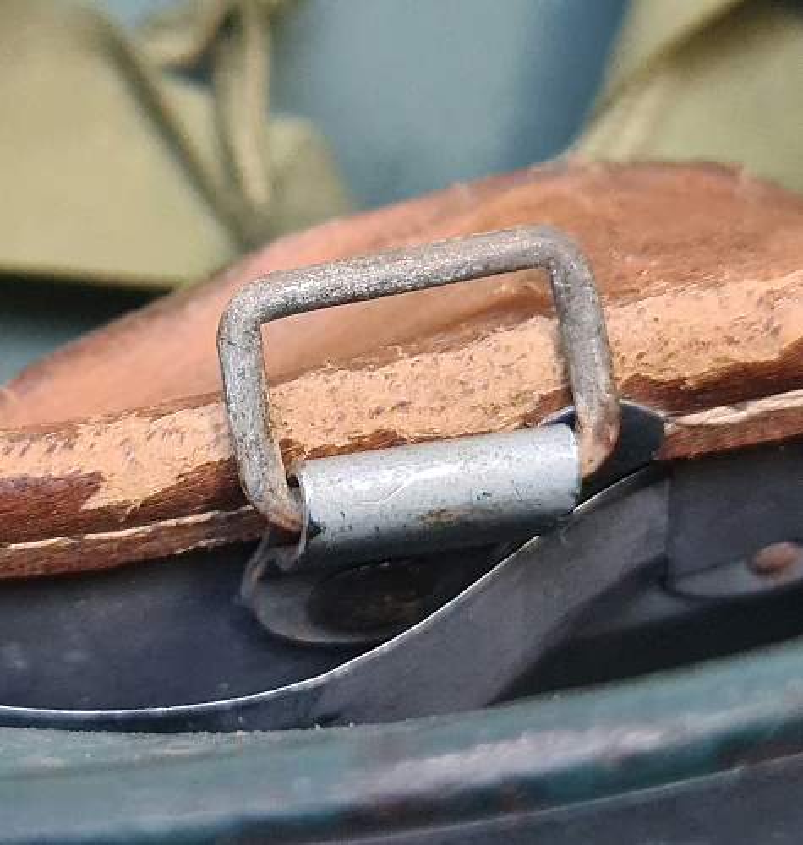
Can you estimate how wide the metal buckle @ (408,281) actually is, in centimeters?
Answer:
2.3 centimetres.
So how far away from us is the metal buckle @ (408,281) in this picture, in centimeters?
Answer:
12.3 centimetres.
